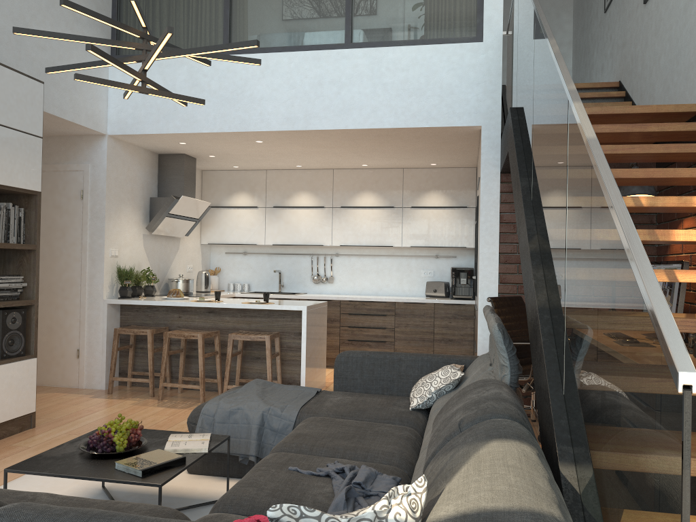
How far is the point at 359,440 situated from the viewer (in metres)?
2.76

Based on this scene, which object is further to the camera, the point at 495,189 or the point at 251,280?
the point at 251,280

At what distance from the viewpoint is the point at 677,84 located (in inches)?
170

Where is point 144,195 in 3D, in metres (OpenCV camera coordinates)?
(-2.15, -0.69, 6.36)

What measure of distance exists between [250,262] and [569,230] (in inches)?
252

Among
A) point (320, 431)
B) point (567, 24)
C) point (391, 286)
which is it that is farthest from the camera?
point (567, 24)

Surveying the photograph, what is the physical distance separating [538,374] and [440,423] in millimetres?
394

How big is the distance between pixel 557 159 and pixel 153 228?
504 centimetres

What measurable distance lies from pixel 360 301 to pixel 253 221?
175cm

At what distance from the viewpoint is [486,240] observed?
197 inches

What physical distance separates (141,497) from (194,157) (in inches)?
176

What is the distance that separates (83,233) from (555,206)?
190 inches

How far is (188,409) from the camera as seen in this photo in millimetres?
4963

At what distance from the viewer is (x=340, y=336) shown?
23.2ft

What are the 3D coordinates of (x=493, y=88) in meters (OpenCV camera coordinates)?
(1.21, -1.44, 5.01)

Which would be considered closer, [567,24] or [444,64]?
[444,64]

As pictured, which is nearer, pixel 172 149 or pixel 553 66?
pixel 553 66

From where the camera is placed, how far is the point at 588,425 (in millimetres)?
1499

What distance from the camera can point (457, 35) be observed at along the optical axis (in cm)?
512

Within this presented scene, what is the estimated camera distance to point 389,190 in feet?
23.8

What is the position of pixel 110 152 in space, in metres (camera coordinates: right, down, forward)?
(-2.26, -1.03, 5.74)

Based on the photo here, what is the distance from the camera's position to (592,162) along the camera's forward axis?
4.84 ft

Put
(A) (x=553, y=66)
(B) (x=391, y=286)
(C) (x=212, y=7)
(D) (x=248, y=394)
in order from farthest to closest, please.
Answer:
(B) (x=391, y=286) → (C) (x=212, y=7) → (D) (x=248, y=394) → (A) (x=553, y=66)
